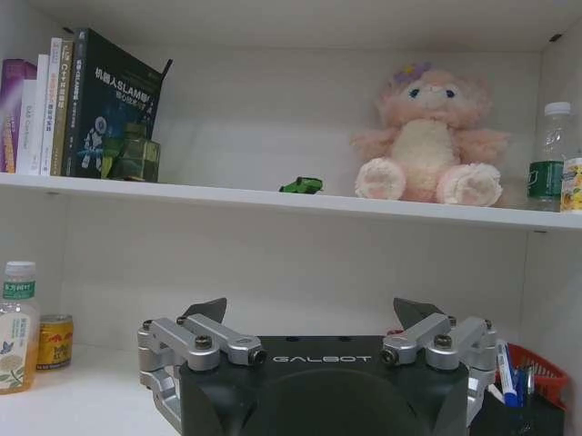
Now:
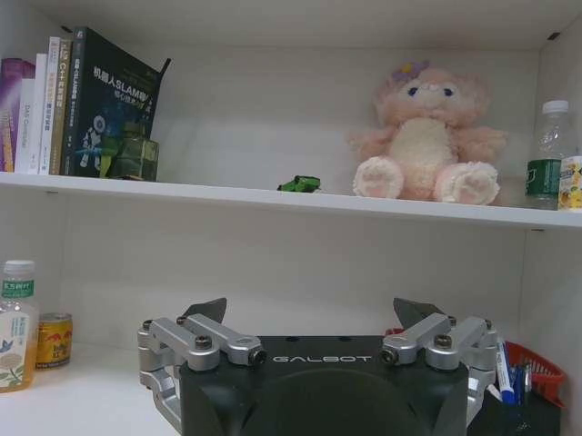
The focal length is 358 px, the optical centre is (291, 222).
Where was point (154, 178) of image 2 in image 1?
[155, 179]
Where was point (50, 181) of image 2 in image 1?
[51, 182]
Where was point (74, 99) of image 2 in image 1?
[75, 100]
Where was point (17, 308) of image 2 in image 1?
[18, 309]
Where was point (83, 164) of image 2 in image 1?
[84, 165]
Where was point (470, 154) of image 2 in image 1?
[472, 156]
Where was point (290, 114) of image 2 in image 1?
[292, 116]
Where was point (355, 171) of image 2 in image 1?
[357, 172]
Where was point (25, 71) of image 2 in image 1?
[27, 72]
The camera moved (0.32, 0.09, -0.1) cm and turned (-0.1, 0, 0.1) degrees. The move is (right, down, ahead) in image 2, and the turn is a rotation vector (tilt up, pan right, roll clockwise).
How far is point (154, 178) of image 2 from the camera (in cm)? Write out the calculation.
Same point in image 1: (155, 179)
Lens distortion: small
Without the rotation = (155, 179) rotated by (0.1, 0, -0.1) degrees = (155, 179)
Shift in x = 155 - 154 = 1 px, too small to triangulate
Depth by eye ≈ 66.7 cm
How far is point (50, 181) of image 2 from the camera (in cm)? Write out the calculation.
Same point in image 1: (51, 182)
Lens distortion: small
Without the rotation = (51, 182) rotated by (0.1, 0, -0.1) degrees = (51, 182)
Shift in x = 51 - 50 = 1 px, too small to triangulate
Depth by eye ≈ 53.9 cm
